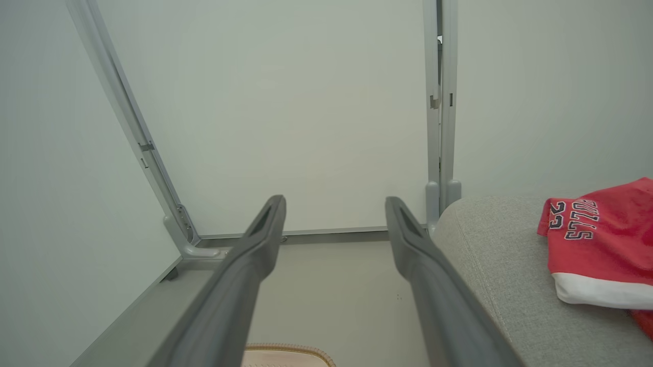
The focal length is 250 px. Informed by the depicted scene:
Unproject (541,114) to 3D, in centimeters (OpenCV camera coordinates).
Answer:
(58.6, -18.3, 66.1)

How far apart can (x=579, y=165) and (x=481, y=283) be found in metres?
0.673

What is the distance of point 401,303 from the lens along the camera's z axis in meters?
0.684

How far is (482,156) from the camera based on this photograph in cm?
73.6

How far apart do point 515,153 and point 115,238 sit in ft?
3.956

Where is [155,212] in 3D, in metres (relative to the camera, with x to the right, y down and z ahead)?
(-0.596, 0.106, 0.865)

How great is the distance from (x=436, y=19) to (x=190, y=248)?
1.094 meters

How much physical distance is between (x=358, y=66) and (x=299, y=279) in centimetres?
69.7

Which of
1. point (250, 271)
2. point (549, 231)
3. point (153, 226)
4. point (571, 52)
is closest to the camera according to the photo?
point (250, 271)

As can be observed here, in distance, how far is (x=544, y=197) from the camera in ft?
1.336

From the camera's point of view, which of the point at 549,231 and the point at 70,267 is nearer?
the point at 549,231

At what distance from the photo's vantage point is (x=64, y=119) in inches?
24.66

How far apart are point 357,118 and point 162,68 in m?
0.651

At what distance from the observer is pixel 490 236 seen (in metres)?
0.369

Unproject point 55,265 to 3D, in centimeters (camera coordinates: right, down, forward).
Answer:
(-66.1, 20.5, 57.7)

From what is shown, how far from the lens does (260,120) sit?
2.679ft

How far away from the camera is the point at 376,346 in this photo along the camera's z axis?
59.0 centimetres

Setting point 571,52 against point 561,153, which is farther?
point 561,153

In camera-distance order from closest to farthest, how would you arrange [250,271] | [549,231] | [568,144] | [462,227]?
[250,271]
[549,231]
[462,227]
[568,144]

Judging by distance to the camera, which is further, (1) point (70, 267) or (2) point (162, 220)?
(2) point (162, 220)

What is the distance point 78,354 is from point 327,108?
3.071 feet

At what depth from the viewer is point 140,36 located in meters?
0.767

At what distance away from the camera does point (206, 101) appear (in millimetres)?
822
